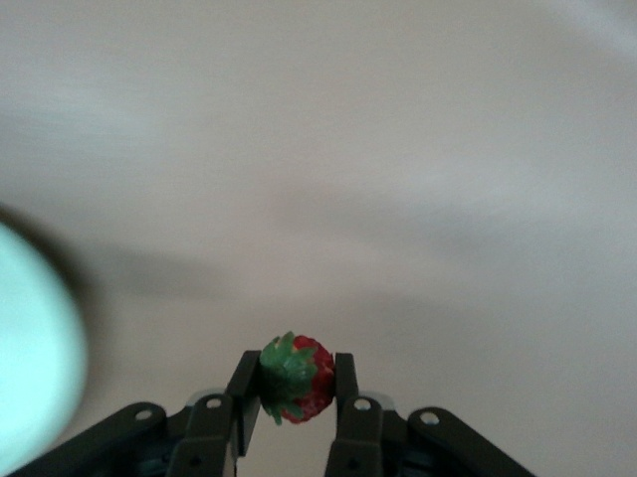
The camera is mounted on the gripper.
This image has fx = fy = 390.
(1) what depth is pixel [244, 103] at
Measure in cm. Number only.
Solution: 25.3
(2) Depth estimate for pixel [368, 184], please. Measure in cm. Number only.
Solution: 27.3
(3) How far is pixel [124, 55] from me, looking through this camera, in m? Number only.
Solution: 0.239
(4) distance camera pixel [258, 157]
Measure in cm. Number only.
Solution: 26.1
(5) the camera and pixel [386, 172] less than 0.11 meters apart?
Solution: no
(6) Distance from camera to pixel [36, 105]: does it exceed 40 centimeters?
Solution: no
